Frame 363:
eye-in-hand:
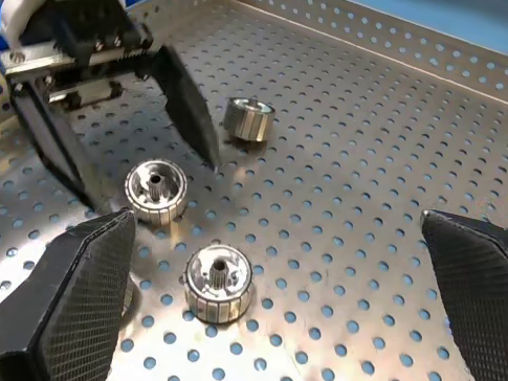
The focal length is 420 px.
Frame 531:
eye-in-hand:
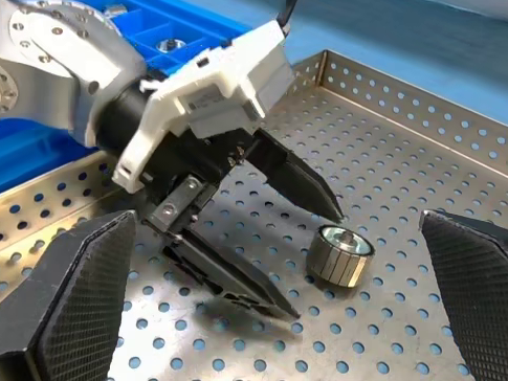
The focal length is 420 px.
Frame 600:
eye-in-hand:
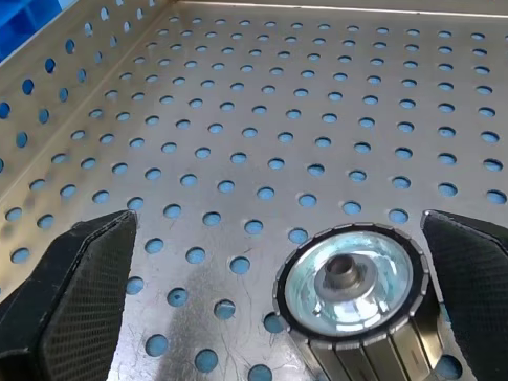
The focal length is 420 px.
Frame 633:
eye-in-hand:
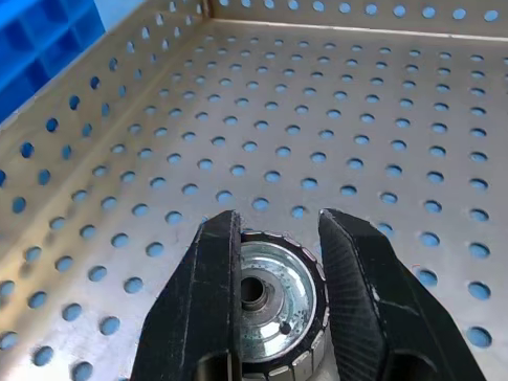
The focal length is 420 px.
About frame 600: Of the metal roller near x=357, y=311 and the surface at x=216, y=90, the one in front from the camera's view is the metal roller near x=357, y=311.
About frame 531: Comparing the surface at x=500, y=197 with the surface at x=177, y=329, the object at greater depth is the surface at x=500, y=197.
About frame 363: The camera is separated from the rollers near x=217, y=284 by 20.4 cm.
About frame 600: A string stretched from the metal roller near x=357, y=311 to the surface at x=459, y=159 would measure 9.9 cm.
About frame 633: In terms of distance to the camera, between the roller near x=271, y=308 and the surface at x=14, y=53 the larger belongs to the surface at x=14, y=53.
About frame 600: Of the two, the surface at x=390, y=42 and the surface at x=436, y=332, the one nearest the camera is the surface at x=436, y=332.
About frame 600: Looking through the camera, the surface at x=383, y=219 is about 14.9 cm away.
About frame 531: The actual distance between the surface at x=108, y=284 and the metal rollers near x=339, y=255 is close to 16.8 cm.
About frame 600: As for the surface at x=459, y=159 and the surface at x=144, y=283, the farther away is the surface at x=459, y=159.
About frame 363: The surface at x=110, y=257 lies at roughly 8.5 cm from the camera.
